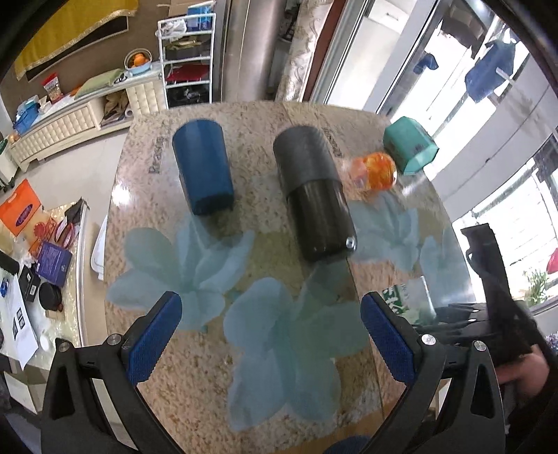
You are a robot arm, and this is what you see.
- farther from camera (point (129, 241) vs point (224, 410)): point (129, 241)
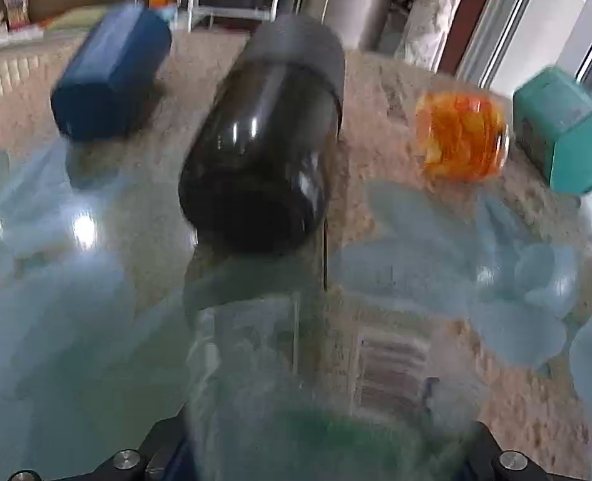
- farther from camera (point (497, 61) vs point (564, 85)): point (497, 61)
